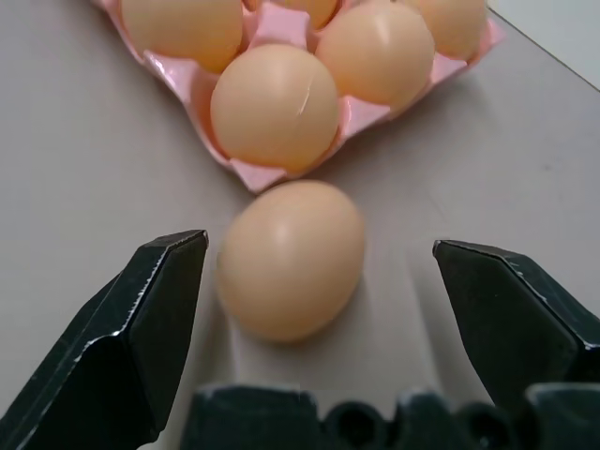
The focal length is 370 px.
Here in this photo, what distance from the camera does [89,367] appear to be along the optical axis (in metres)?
0.054

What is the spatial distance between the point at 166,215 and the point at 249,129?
0.041m

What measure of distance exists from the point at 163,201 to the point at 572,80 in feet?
0.691

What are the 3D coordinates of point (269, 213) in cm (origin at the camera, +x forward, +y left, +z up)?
(9.5, 0.7, 0.3)

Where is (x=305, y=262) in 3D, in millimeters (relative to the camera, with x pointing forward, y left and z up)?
(89, -2, -9)

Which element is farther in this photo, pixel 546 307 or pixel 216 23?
pixel 216 23

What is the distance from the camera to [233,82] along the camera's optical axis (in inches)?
4.27

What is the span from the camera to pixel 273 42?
0.127 metres

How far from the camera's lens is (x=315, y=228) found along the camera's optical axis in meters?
0.094

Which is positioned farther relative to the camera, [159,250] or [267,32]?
[267,32]

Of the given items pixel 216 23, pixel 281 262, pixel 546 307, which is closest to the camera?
pixel 546 307

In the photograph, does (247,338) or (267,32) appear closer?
(247,338)

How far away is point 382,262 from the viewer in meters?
0.122

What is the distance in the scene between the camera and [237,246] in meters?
0.094

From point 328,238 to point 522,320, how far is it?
0.147 feet

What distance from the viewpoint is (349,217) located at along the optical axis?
101 millimetres

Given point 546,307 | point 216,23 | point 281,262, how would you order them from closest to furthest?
point 546,307 < point 281,262 < point 216,23

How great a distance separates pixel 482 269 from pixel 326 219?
0.038m

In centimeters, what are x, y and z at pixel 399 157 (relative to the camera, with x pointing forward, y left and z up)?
(14.8, -4.2, 2.7)

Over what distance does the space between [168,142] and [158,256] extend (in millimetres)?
76

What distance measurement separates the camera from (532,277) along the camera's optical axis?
6.9cm

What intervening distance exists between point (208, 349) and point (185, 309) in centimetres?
2.8

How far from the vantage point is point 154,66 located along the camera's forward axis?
0.387ft
